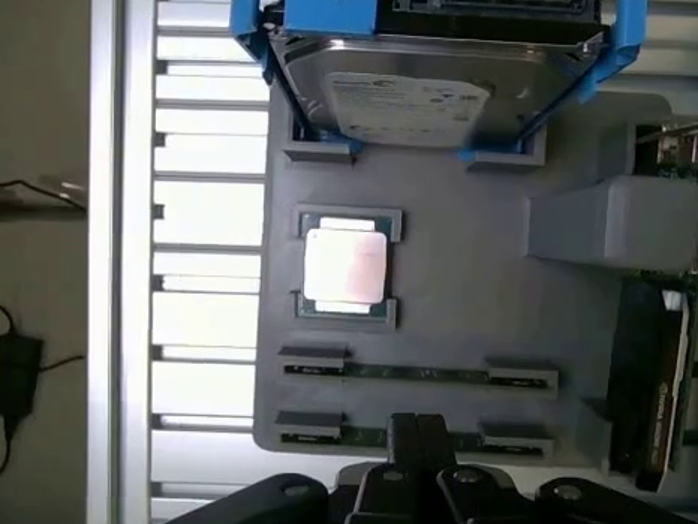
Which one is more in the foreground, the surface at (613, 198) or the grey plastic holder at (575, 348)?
the surface at (613, 198)

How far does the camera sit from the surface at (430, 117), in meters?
0.247 m

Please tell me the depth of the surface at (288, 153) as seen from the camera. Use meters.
0.294 m

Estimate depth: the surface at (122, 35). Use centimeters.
33.5 cm

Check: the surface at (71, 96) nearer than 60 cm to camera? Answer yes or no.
no

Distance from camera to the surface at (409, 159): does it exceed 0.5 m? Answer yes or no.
no

